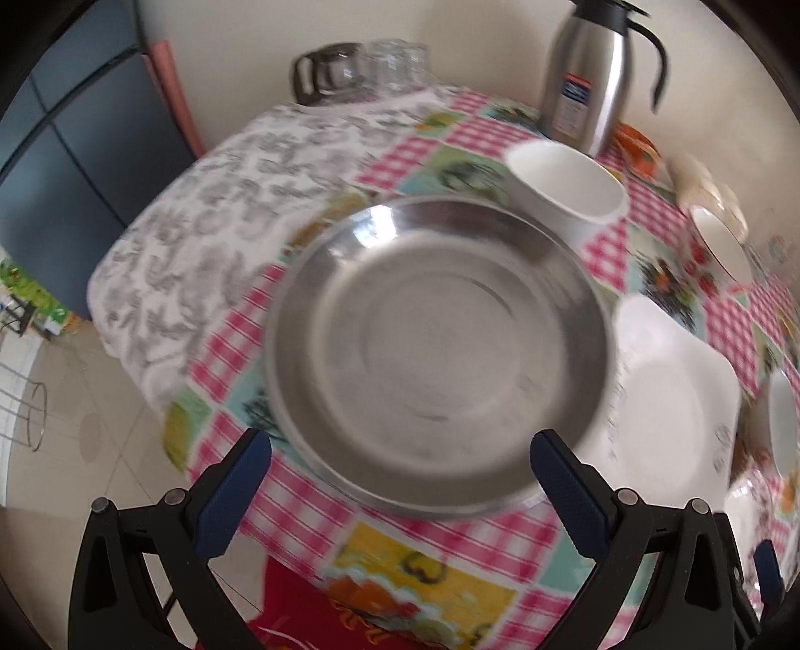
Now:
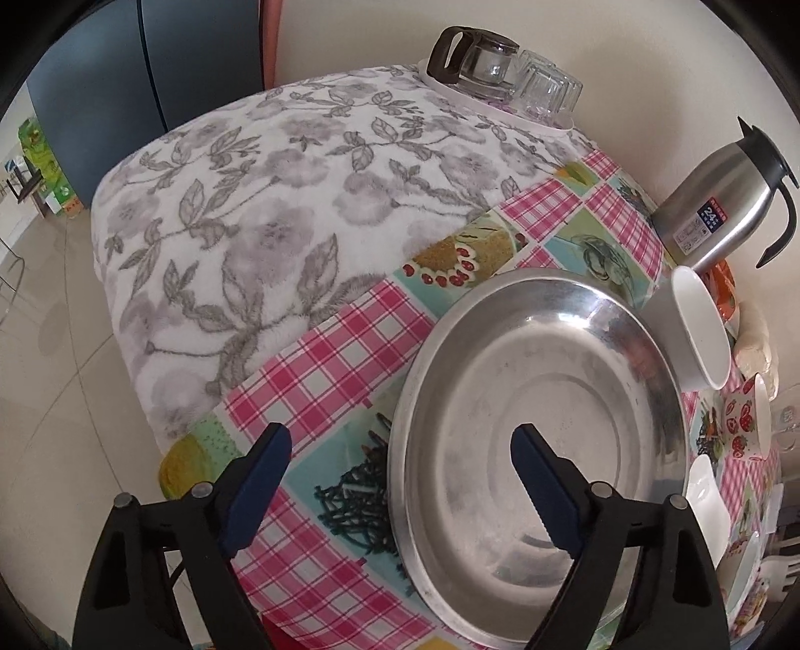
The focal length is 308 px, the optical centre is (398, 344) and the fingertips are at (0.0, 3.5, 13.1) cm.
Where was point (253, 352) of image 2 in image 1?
[202, 339]
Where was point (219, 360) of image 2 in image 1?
[185, 352]
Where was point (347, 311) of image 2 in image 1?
[250, 292]
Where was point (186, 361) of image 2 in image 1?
[167, 362]
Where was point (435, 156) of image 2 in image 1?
[303, 167]
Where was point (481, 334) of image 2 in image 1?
[327, 274]
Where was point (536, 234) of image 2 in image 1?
[389, 185]
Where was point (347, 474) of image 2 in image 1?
[262, 390]
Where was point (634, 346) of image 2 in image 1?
[492, 225]
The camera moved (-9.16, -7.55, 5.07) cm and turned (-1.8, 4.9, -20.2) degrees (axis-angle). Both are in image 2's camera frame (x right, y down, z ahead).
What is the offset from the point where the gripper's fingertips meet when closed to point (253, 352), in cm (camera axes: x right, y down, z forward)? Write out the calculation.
Match in image 1: (202, 339)
Lens distortion: too large to triangulate
Depth by eye ≈ 15.6 cm
Right of the camera ≈ -8.0 cm
Down from the camera ≈ 0.5 cm
Offset = (right, down, depth) - fingertips = (-8.0, 0.5, 15.6) - (0.0, 3.5, 13.1) = (-8.0, -3.0, 2.5) cm
Between the fingers? no
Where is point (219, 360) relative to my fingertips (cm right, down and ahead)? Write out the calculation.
Match in image 1: (185, 352)
Lens distortion: too large to triangulate
Depth by eye ≈ 15.0 cm
Right of the camera ≈ -10.0 cm
Down from the camera ≈ 0.9 cm
Offset = (right, down, depth) - fingertips = (-10.0, 0.9, 15.0) - (0.0, 3.5, 13.1) = (-10.0, -2.6, 1.9) cm
Between the fingers? no
